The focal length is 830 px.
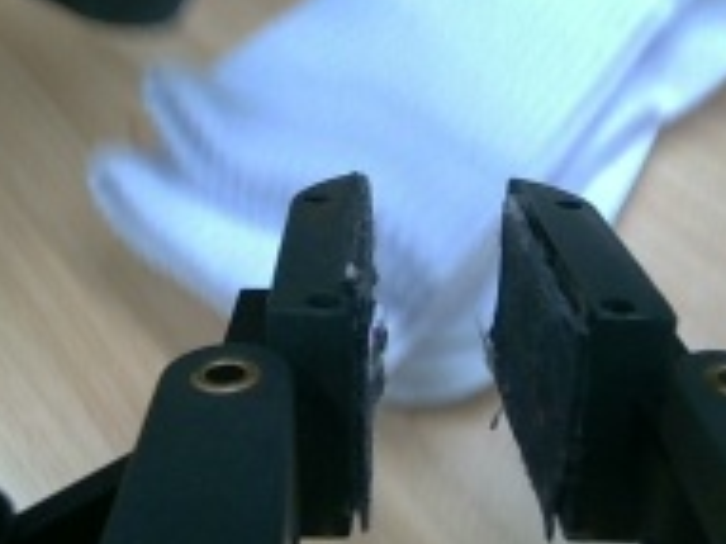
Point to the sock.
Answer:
[496, 51]

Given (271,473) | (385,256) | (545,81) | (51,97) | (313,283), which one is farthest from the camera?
(51,97)

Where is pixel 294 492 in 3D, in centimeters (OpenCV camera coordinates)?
(-0.5, 1.7, 6.4)

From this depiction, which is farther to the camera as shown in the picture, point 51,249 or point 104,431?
point 51,249

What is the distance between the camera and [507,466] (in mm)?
149

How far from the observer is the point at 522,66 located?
17.7cm

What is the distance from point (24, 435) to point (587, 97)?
13.1 cm

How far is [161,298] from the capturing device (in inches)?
6.78

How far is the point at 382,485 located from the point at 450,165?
63 millimetres

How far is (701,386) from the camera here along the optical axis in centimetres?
7.1

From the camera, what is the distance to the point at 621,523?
82 millimetres

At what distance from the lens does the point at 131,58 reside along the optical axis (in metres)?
0.211

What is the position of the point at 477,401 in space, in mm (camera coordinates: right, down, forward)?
(21, 24, 156)

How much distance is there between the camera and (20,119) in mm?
202

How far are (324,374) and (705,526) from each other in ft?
0.114

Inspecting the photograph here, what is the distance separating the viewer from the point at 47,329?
170 mm

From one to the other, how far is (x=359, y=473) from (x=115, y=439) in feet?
0.283

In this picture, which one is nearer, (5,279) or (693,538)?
(693,538)
